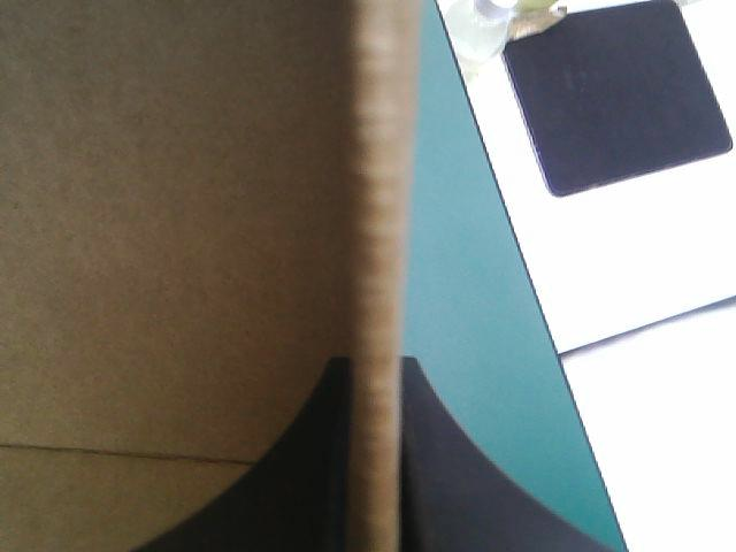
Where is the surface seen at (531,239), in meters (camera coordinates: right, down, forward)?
(0.115, -0.007, 0.395)

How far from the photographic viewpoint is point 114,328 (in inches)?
6.88

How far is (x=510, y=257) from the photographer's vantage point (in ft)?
1.185

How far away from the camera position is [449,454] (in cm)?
8.2

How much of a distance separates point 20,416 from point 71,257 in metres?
0.055

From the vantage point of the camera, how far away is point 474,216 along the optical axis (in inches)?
14.13

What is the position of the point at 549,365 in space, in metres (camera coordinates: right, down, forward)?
(0.114, 0.073, 0.357)

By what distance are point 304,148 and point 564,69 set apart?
1.068 feet

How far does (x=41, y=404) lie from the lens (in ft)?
0.593

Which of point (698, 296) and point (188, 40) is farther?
point (698, 296)

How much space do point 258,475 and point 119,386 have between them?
120 mm

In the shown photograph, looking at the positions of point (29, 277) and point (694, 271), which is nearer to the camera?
point (29, 277)

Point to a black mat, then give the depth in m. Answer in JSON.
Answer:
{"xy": [616, 97], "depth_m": 0.427}

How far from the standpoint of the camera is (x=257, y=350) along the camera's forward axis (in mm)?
170

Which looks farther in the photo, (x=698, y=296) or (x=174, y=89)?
(x=698, y=296)

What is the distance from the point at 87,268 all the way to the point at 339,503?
0.439ft

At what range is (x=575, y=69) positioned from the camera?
424 millimetres

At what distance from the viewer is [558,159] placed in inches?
16.14
